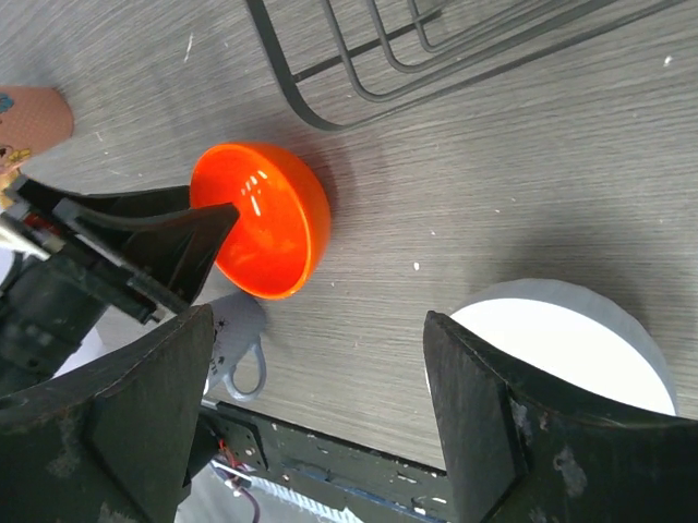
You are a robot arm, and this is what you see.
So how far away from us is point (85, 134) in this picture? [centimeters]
49.1 cm
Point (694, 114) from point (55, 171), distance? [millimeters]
630 mm
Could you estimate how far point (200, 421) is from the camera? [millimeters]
589 mm
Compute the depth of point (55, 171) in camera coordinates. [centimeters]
56.7 cm
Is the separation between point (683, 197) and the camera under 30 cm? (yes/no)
Yes
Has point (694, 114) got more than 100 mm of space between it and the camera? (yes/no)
Yes
